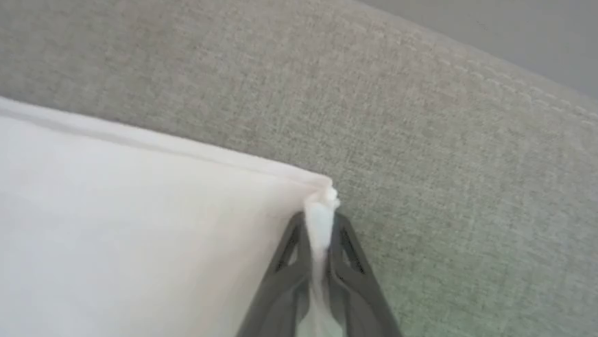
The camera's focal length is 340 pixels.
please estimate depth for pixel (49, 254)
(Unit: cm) 9.3 centimeters
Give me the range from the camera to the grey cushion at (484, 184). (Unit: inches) 3.9 inches
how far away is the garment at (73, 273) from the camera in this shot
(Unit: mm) 92 millimeters
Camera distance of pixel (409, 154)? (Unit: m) 0.100 meters
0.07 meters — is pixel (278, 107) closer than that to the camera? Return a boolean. False
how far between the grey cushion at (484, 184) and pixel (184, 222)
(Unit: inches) 3.5 inches
